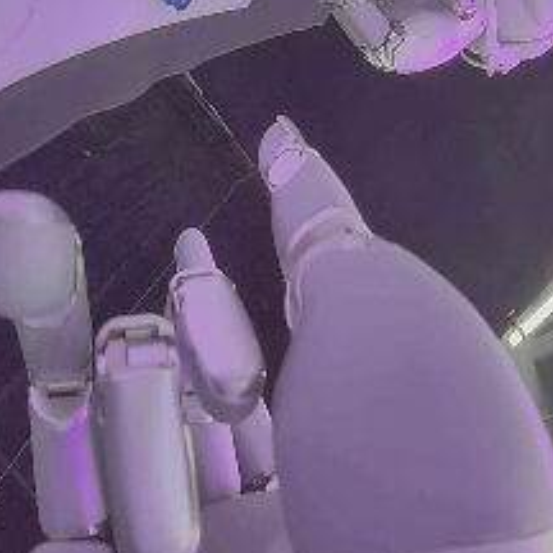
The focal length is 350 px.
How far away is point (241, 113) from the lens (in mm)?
958

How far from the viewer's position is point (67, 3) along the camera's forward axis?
0.16 meters

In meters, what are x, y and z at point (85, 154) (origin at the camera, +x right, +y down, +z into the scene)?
(-0.429, -0.218, 0.703)

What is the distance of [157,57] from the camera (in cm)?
30.4

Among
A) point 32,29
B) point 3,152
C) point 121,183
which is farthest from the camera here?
point 121,183

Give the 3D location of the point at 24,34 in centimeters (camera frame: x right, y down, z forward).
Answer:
(-14.5, -11.0, 15.2)

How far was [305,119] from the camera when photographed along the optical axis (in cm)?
95.2

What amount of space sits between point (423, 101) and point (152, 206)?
2.533ft

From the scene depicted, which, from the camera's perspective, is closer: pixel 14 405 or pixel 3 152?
pixel 3 152

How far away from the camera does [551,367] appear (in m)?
2.32

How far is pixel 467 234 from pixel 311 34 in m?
0.67

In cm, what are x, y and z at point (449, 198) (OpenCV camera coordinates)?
(51.5, -19.0, 95.3)

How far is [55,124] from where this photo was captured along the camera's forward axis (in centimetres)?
24.1

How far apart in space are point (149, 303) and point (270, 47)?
0.64 m

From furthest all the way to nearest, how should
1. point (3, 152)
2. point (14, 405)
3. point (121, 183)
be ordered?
point (121, 183)
point (14, 405)
point (3, 152)

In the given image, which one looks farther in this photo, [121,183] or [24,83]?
[121,183]

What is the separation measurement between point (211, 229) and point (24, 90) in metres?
0.69

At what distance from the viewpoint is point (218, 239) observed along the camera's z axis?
880 mm

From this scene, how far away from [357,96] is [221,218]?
0.47 meters

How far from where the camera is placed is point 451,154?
92.1 cm

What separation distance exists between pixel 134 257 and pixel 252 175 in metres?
0.38

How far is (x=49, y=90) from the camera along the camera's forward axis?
208 mm

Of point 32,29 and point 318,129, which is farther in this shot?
point 318,129
